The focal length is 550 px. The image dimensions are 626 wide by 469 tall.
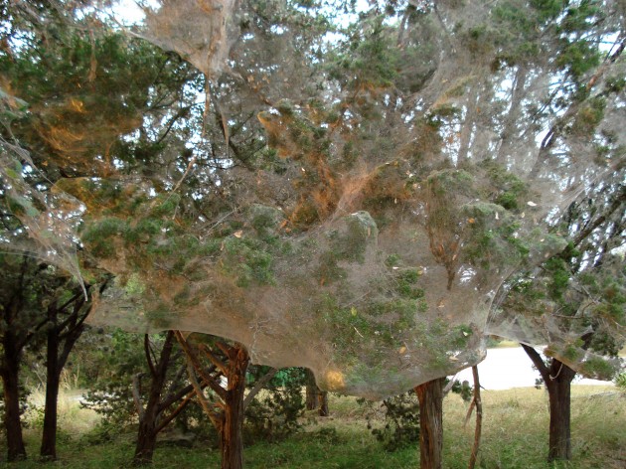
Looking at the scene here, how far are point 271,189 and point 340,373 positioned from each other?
2381 millimetres

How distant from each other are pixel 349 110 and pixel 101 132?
2229mm

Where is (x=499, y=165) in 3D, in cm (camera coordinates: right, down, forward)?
(169, -63, 495)

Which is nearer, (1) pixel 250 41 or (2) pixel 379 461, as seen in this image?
(1) pixel 250 41

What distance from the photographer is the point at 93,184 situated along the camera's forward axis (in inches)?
178

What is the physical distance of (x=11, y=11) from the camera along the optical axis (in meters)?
4.37

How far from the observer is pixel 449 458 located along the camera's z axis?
25.5 ft

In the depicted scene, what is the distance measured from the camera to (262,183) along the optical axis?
18.2 ft

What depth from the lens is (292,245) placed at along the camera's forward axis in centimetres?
430

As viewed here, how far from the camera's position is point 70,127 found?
15.5 feet

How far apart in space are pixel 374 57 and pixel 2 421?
10.6 m

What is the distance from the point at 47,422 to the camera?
29.3 ft

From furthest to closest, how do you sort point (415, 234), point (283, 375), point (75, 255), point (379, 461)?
point (283, 375) → point (379, 461) → point (415, 234) → point (75, 255)

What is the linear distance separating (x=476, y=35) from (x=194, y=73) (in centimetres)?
287

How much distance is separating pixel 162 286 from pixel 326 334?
137cm

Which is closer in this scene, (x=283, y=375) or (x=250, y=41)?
(x=250, y=41)

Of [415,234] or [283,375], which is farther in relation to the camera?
[283,375]

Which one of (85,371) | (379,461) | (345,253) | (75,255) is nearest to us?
(75,255)

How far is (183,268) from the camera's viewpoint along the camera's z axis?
417cm

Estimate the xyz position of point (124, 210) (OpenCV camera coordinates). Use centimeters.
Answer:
(-148, -19, 428)

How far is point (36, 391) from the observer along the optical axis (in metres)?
14.1

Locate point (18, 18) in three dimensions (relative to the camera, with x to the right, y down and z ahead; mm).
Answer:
(-2463, -1807, 4562)

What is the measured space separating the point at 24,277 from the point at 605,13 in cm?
810
